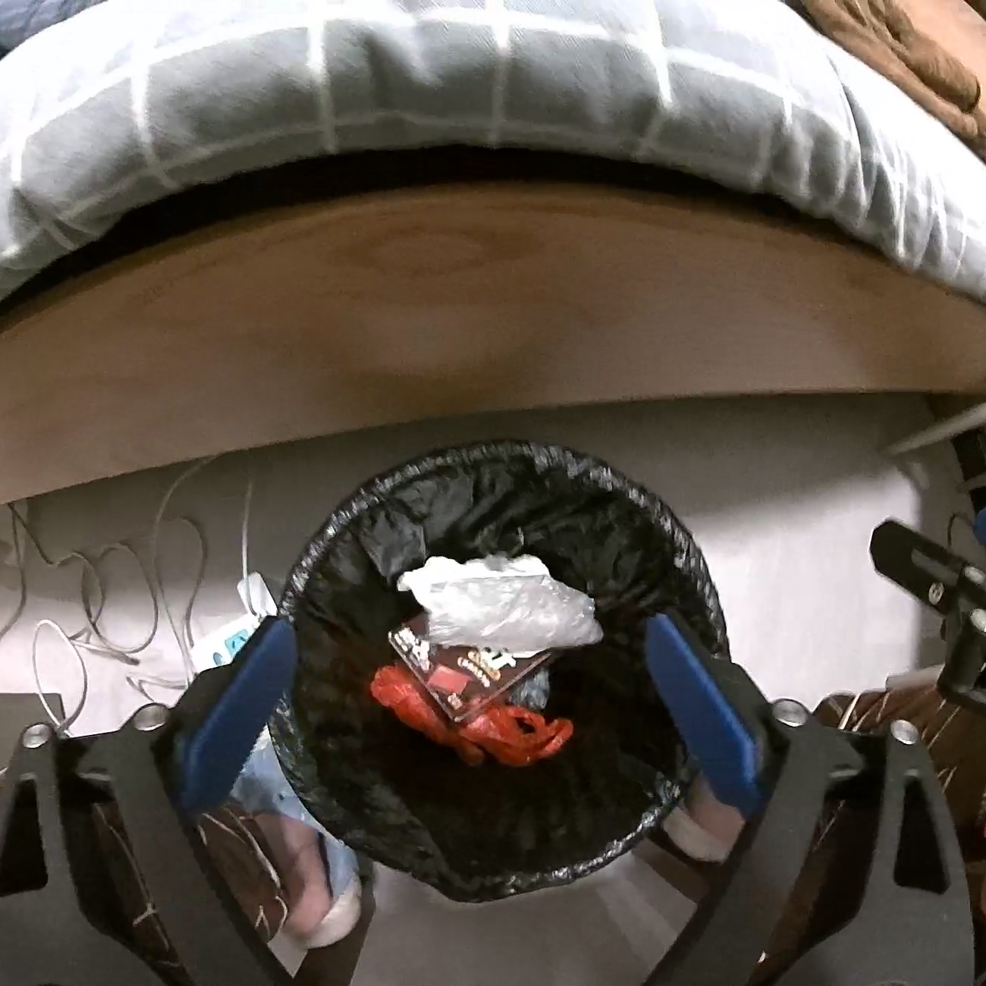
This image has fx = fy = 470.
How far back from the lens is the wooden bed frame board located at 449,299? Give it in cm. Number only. 19.2
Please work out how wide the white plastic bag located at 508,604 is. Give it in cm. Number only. 7.5
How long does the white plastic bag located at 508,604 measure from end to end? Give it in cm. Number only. 13.6
